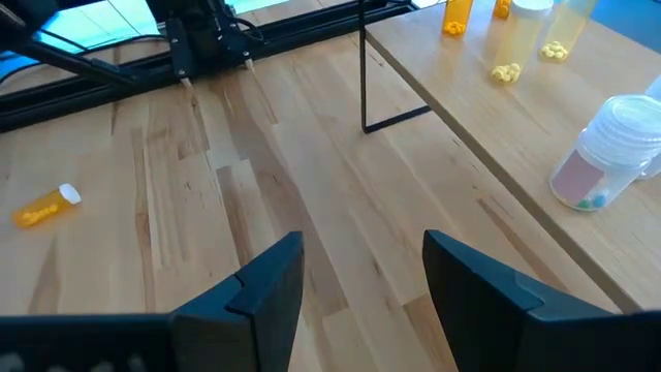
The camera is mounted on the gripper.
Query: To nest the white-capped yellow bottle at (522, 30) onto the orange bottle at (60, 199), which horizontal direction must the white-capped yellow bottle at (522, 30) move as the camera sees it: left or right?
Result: left
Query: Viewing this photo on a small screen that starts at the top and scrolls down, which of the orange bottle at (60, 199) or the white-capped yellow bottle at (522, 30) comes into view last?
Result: the orange bottle
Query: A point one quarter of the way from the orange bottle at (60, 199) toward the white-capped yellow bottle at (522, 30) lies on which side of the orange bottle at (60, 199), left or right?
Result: right
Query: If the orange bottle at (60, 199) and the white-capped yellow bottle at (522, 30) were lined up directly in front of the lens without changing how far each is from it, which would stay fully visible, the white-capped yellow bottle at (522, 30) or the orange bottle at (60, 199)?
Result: the white-capped yellow bottle
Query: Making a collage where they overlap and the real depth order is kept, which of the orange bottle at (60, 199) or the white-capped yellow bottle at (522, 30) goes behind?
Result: the orange bottle
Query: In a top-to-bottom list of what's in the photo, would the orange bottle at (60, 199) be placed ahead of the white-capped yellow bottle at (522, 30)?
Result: no
